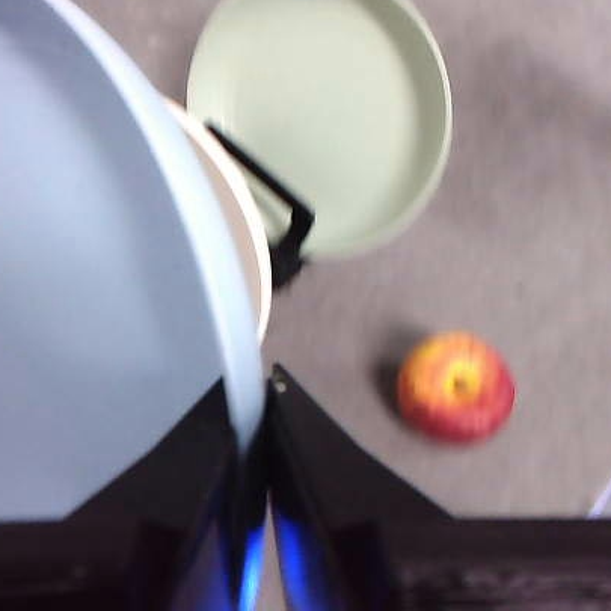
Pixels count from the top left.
**To put the apple at the image centre by turning the camera, should the camera turn left or right?**
right

**After the wrist spins the camera 180 degrees about its viewing axis, where does the apple appear, left or right?**
left

**Pushed sideways the long way to the frame's border, which border does the blue plate at pixel [11, 294] hit, left or right?**
right

